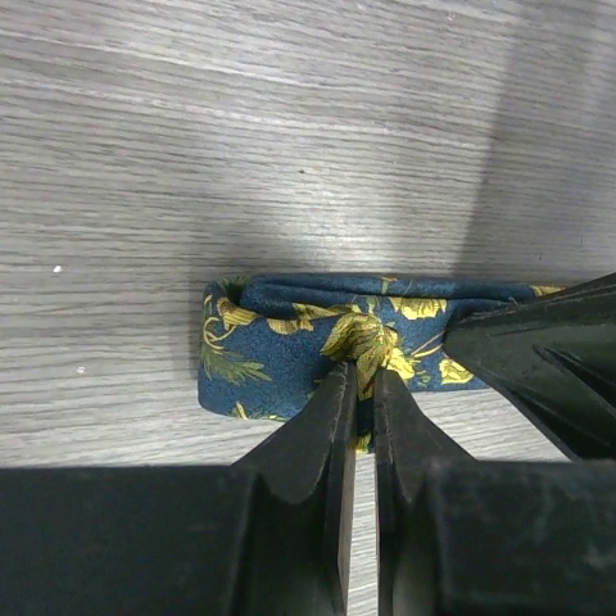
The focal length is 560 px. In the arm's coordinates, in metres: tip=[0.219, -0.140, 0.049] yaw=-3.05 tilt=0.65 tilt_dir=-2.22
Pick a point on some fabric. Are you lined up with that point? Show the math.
Fabric: at (289, 324)
Spot straight below the gripper: (337, 353)
Error right in the picture ≈ -0.012 m
Error up in the picture ≈ 0.010 m
Picture right, in the arm's axes = (cos(yaw), sin(yaw)) = (cos(-3.05), sin(-3.05)) = (-0.996, -0.091)
Picture up, in the arm's axes = (-sin(yaw), cos(yaw)) = (0.091, -0.996)
Move = error right × picture right + error up × picture up = -0.012 × (-0.996, -0.091) + 0.010 × (0.091, -0.996) = (0.013, -0.009) m
New position = tip + move = (0.219, -0.140) + (0.013, -0.009) = (0.232, -0.149) m
Distance to move = √(0.013² + (-0.009)²) = 0.016 m
Lined up (within 0.02 m)? 0.016 < 0.02, so yes
